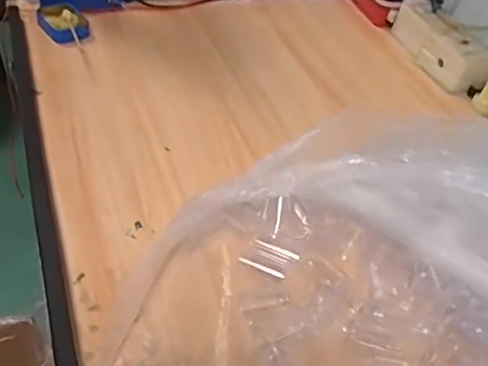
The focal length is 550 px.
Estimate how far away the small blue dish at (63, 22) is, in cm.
96.2
